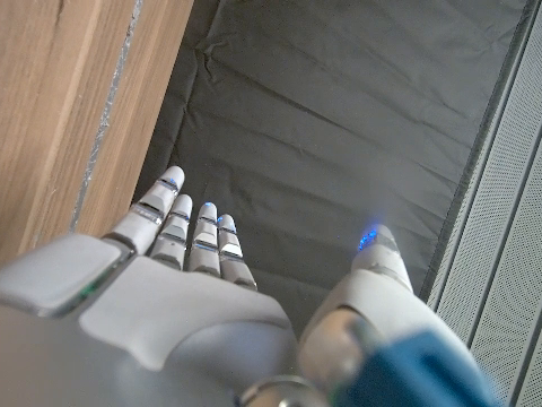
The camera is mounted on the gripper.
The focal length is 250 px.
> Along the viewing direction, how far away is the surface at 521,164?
1.364 m
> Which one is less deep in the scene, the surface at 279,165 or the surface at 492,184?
The surface at 279,165
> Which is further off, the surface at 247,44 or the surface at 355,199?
The surface at 355,199
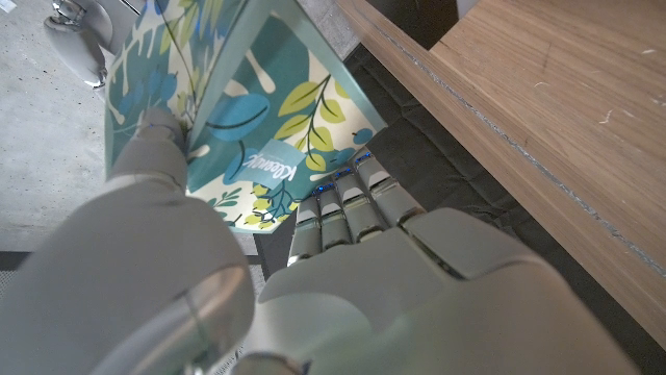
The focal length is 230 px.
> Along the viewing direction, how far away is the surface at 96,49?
0.279 m
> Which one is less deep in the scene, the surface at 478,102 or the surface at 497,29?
The surface at 497,29
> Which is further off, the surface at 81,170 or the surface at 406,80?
The surface at 81,170
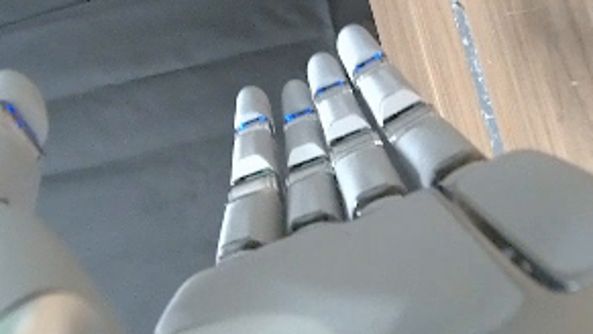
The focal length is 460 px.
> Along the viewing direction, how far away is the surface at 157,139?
0.558 m
